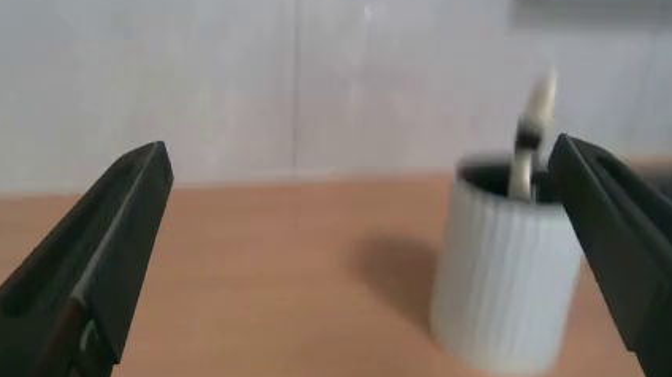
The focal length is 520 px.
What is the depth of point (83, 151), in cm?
88.1
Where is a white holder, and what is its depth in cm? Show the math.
Position in the image: (511, 257)
Edge pixels: (441, 258), (573, 282)
Size in pixels = √((573 − 441)² + (282 − 258)²) = 134 px
Physical size ≈ 12.7 cm
Depth = focal length × physical size ÷ size in pixels = 520 × 12.7 ÷ 134 = 49.3 cm
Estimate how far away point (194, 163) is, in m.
0.939
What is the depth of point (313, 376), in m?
0.510
